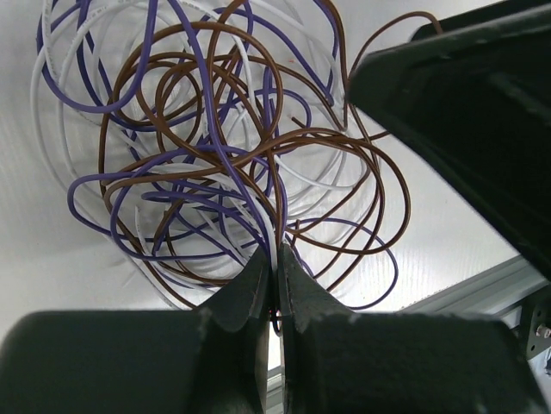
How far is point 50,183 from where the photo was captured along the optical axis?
12.8 centimetres

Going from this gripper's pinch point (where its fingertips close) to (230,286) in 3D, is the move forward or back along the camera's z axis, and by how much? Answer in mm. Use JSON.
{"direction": "back", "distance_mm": 55}

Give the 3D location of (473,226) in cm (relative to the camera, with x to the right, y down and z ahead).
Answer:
(15.5, 0.7, 24.2)

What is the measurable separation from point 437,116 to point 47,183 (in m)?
0.132

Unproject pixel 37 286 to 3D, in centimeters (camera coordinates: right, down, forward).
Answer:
(-9.0, 2.8, 13.5)

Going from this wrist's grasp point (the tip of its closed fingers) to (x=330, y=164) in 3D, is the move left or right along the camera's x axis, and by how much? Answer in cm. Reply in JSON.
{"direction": "right", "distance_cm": 3.6}

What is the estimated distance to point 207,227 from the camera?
154mm

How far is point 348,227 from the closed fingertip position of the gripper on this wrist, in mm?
69

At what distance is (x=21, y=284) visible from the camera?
133mm

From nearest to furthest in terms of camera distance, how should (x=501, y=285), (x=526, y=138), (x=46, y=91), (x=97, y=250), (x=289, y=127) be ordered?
(x=526, y=138) → (x=46, y=91) → (x=97, y=250) → (x=289, y=127) → (x=501, y=285)

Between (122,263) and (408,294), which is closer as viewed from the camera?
(122,263)

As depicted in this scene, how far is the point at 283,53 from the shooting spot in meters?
0.152

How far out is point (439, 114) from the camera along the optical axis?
0.248 feet

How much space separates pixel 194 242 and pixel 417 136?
0.107m

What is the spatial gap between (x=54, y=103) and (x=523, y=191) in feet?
0.477

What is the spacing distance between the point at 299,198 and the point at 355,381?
0.148 m

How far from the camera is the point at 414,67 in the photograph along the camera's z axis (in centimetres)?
7.5

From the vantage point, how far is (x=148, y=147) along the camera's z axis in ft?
0.448

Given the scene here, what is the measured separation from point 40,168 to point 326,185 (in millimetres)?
124

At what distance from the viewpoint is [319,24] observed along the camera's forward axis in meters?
0.156

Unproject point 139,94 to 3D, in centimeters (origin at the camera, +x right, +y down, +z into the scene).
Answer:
(-4.6, -4.5, 12.4)

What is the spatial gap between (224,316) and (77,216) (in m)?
0.088

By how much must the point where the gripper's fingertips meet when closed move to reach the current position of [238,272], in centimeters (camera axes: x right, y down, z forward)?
(-1.2, 1.1, 2.2)

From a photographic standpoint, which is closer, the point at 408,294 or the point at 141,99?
the point at 141,99

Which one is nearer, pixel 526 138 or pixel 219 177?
pixel 526 138

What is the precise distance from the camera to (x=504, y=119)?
0.223ft

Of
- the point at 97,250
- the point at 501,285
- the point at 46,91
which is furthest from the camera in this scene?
the point at 501,285
